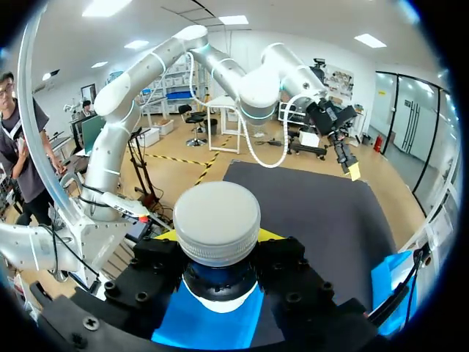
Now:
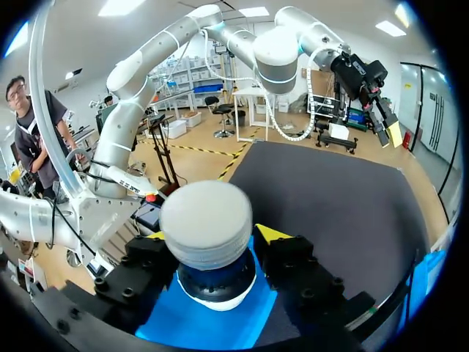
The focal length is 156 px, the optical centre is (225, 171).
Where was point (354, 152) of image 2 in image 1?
[324, 158]
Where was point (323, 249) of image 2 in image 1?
hidden
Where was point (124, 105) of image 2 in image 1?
[112, 129]
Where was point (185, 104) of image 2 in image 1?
[158, 110]
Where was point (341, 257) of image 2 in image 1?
[309, 261]
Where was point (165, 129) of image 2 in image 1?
[138, 137]
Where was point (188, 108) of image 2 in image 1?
[161, 114]
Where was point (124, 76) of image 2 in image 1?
[113, 102]
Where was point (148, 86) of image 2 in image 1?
[134, 111]
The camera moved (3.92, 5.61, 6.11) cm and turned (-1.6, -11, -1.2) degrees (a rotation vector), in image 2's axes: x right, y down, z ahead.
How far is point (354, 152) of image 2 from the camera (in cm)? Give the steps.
Match in image 1: (324, 158)
Lens distortion: too large to triangulate
Depth by eye ≈ 181.5 cm
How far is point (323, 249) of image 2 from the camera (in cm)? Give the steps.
Match in image 1: hidden, so can't triangulate
Depth by eye ≈ 21.1 cm
